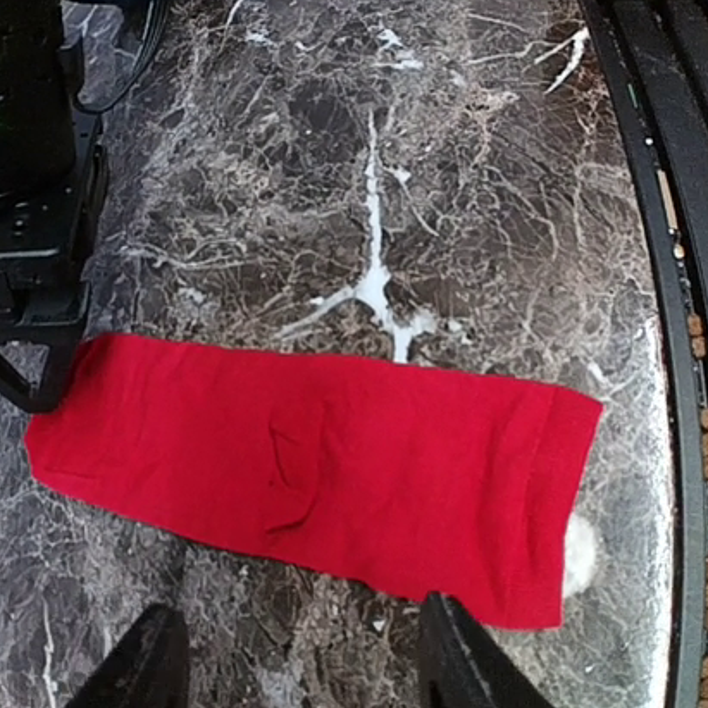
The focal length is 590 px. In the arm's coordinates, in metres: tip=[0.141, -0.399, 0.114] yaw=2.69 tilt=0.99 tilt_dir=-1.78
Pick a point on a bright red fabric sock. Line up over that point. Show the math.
Bright red fabric sock: pixel (412, 483)
Going straight down, the gripper lands at: (411, 620)
Gap right in the picture ~ 0.005 m
Gap up in the picture ~ 0.047 m
Picture right, in the arm's axes = (cos(yaw), sin(yaw)) = (cos(2.69), sin(2.69)) = (-0.900, 0.436)
Picture up, in the arm's axes = (-sin(yaw), cos(yaw)) = (-0.436, -0.900)
Move = gap right * picture right + gap up * picture up = 0.005 * (-0.900, 0.436) + 0.047 * (-0.436, -0.900) = (-0.025, -0.040) m
Target = tip + move = (0.141, -0.399) + (-0.025, -0.040) = (0.116, -0.439) m
Length of the move = sqrt((-0.025)**2 + (-0.040)**2) = 0.047 m
Lined up before moving (within 0.02 m)? 0.047 >= 0.02, so no
